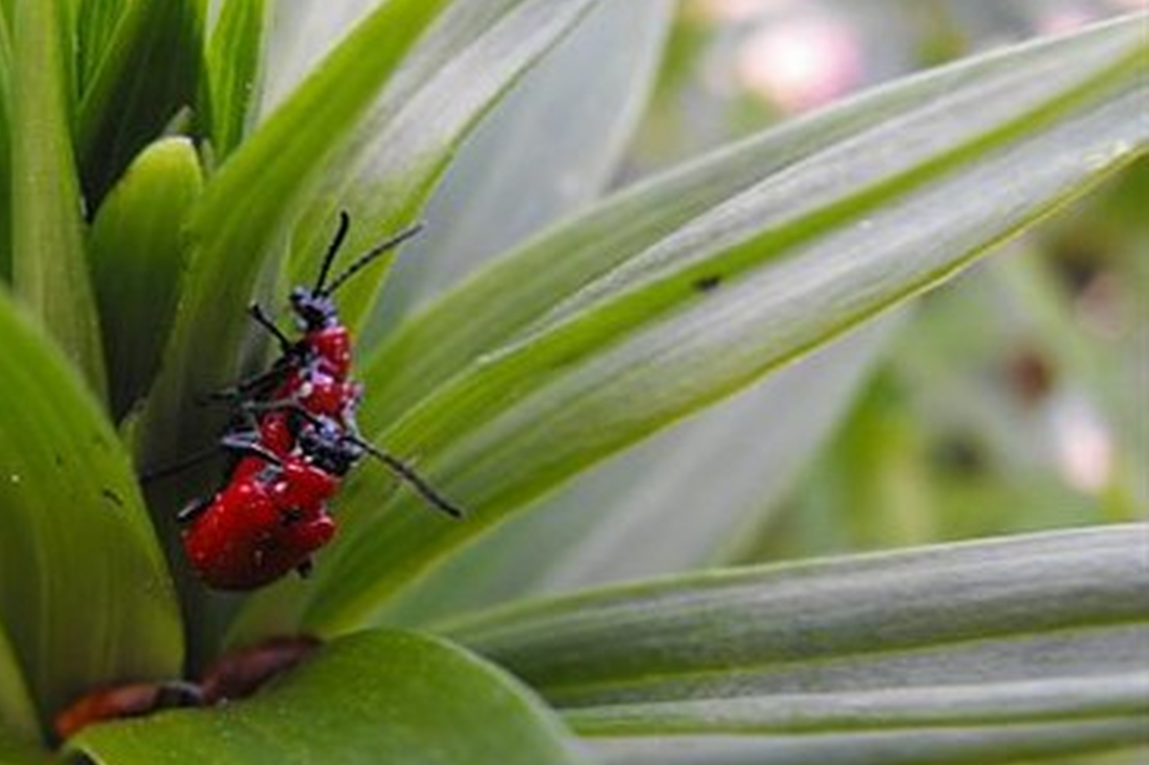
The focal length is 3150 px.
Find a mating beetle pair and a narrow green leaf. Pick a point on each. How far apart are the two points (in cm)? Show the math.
Mating beetle pair: at (291, 442), depth ~ 9.8 cm
Narrow green leaf: at (719, 291), depth ~ 9.6 cm
Difference in the image plane ~ 1.4 cm
Depth difference = 9.8 - 9.6 = 0.2 cm
Total distance = sqrt(difference in the image plane**2 + depth difference**2) = sqrt(1.4**2 + 0.2**2) = 1.4 cm
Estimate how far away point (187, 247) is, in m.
0.09
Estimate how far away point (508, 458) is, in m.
0.10
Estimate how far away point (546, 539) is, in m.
0.13
